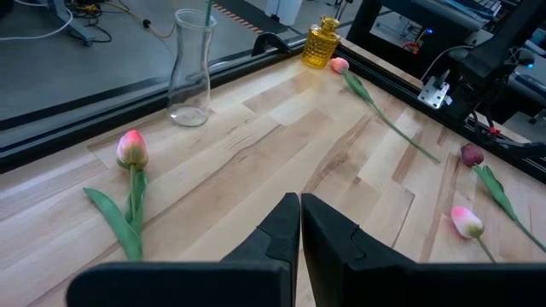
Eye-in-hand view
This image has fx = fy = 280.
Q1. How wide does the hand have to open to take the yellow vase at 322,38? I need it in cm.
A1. ~6.5 cm

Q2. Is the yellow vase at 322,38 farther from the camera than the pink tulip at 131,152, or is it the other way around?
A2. the yellow vase

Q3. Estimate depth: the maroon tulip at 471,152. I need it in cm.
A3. ~51.4 cm

